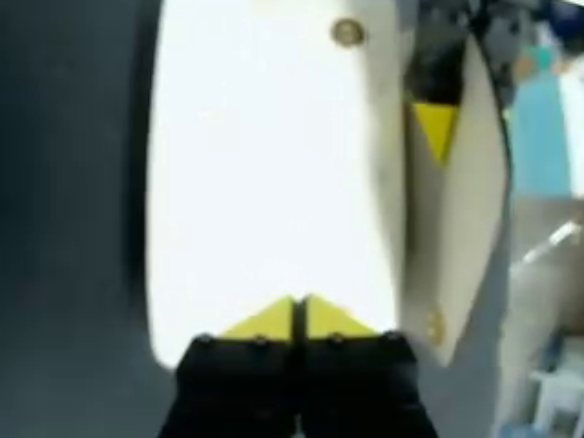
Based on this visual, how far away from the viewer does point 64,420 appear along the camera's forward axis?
194 millimetres

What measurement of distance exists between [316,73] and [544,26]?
303.6cm

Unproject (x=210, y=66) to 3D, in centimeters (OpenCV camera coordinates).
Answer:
(-4.0, -7.2, 17.4)

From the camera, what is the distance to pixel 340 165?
0.624 feet

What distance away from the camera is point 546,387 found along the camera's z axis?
112.43 inches

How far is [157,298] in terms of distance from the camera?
17.5 cm

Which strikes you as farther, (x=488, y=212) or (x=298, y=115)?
(x=298, y=115)

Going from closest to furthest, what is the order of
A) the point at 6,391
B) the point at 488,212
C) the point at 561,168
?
the point at 488,212 < the point at 6,391 < the point at 561,168

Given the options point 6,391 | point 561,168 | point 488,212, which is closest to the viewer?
point 488,212

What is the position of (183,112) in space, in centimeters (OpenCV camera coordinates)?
(-5.1, -4.9, 17.3)

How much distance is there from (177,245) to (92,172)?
2.98 inches

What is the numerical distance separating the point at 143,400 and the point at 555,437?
4.20 m

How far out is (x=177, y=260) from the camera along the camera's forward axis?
177 mm

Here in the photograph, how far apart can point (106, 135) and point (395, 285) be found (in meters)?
0.18

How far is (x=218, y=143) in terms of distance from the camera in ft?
0.58

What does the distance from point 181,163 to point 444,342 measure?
155 millimetres

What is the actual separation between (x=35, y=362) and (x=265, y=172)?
0.588 ft

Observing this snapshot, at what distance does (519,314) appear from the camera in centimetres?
237.6

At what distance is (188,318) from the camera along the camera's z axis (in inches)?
7.08

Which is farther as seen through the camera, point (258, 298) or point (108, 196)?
point (108, 196)

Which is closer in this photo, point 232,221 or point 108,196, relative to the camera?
point 232,221

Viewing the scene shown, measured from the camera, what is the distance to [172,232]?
0.17 m

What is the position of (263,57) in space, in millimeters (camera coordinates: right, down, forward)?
(-14, -79, 179)
